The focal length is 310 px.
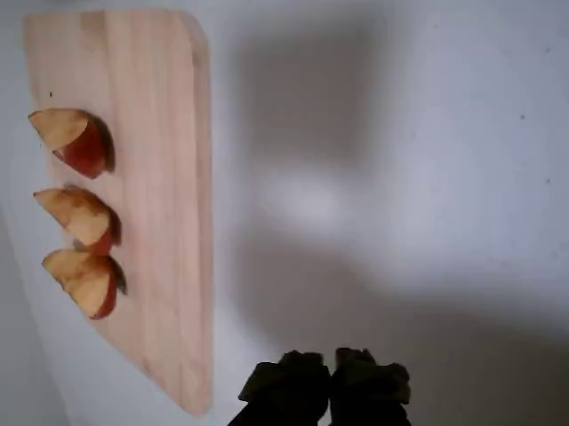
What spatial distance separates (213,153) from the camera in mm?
108

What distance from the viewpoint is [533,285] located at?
67mm

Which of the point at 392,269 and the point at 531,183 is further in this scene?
the point at 392,269

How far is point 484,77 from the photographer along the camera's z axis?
0.06m

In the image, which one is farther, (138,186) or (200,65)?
(138,186)

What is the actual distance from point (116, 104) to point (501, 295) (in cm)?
13.7

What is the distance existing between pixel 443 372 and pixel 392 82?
7.8 cm

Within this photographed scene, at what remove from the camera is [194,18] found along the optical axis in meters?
0.09

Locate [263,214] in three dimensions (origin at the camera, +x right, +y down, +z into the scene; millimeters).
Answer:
(1, -6, 104)

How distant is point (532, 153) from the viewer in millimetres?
61

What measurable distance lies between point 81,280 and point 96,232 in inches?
1.14

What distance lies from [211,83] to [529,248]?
95 millimetres

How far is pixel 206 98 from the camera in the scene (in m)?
0.10

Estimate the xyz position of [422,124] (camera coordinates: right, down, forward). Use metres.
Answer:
(0.037, -0.025, 0.070)

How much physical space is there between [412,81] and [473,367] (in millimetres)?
74

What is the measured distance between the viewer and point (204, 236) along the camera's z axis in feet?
0.39

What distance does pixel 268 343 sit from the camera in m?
0.12

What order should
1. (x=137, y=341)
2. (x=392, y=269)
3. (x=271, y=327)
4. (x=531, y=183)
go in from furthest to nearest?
(x=137, y=341) > (x=271, y=327) > (x=392, y=269) > (x=531, y=183)

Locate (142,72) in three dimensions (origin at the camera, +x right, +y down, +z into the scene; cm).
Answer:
(-4.0, -5.5, 10.6)

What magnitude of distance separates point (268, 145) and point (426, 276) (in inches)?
2.26

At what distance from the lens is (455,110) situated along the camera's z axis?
2.59 inches

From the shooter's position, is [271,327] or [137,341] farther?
[137,341]

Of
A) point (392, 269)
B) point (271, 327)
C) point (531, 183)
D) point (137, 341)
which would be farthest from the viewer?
point (137, 341)
